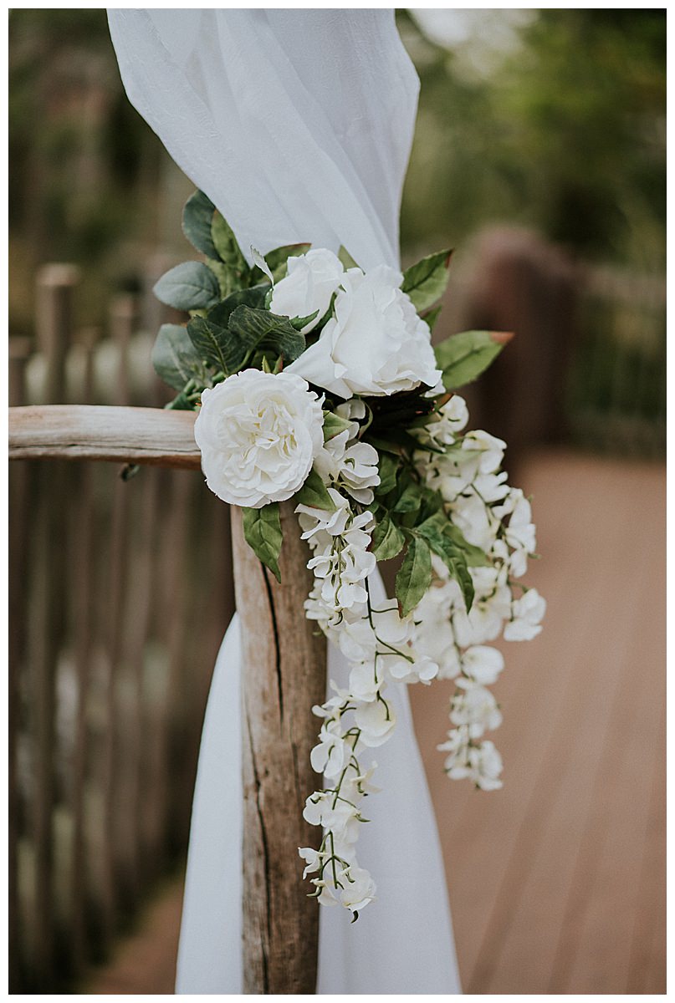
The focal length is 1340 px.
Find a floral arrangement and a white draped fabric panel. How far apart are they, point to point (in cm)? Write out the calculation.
Floral arrangement: pixel (359, 492), depth ≈ 96.8 cm
White draped fabric panel: pixel (299, 185), depth ≈ 101.6 cm
Offset across the image ≈ 23.9 cm
Depth offset = 101.6 - 96.8 = 4.8 cm
Total distance = √(offset across the image² + depth offset²) = √(23.9² + 4.8²) = 24.4 cm
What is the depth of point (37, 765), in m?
1.519
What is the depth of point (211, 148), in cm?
100.1
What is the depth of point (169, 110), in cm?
99.7
